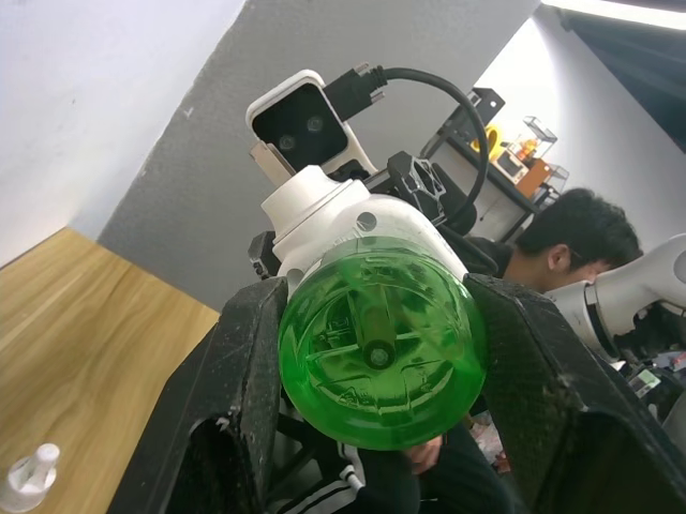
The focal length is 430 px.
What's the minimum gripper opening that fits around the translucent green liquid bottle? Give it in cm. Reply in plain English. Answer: Width-wise, the translucent green liquid bottle comes in at 4.4 centimeters.
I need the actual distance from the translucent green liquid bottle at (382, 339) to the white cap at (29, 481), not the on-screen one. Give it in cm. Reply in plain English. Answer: The white cap at (29, 481) lies at a distance from the translucent green liquid bottle at (382, 339) of about 27.3 centimeters.
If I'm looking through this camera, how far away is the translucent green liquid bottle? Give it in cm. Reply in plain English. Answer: The translucent green liquid bottle has a depth from the camera of 9.1 centimeters.
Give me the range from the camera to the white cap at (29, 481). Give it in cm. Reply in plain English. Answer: The white cap at (29, 481) lies at roughly 24.7 centimeters from the camera.
